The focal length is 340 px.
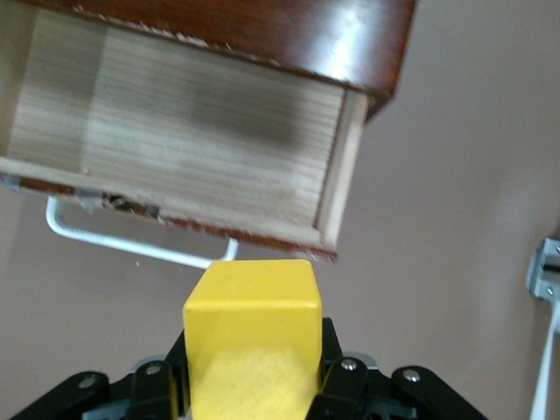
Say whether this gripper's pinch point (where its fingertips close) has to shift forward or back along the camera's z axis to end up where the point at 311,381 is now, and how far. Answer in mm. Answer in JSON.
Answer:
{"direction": "back", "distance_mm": 37}

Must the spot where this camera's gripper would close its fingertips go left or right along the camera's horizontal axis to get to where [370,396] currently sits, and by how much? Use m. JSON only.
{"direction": "right", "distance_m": 0.038}

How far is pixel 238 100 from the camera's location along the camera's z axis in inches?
12.87

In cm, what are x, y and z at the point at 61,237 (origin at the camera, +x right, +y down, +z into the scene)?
(-27.7, 3.3, 42.2)

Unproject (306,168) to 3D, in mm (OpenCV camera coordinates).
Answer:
(24, -42, 328)

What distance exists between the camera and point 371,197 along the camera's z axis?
1.473 ft

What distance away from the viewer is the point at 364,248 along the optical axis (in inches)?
17.57

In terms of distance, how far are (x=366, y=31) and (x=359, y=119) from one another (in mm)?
64

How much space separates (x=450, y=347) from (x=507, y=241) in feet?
0.54

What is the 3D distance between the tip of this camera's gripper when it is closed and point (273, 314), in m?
0.04

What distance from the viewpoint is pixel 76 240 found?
42.3 cm

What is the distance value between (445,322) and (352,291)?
0.14m

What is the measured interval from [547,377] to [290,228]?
0.45 metres

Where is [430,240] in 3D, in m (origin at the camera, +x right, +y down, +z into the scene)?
(0.199, 0.039, 0.452)

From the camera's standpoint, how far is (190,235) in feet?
1.42

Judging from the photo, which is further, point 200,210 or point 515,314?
point 515,314

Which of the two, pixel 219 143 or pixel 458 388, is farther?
pixel 458 388

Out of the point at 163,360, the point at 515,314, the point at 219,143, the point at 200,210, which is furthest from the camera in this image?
the point at 515,314

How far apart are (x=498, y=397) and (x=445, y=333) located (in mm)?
113

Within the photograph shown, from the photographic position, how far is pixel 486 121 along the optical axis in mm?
462

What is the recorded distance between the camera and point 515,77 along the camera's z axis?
467 mm

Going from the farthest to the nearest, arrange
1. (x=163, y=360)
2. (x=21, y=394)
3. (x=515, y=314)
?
(x=515, y=314), (x=21, y=394), (x=163, y=360)

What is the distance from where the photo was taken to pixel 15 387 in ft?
1.36

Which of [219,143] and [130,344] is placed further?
[130,344]

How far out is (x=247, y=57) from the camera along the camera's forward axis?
24.1 centimetres

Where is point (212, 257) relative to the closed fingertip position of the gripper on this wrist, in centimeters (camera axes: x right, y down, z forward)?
(-7.9, -0.1, 26.9)
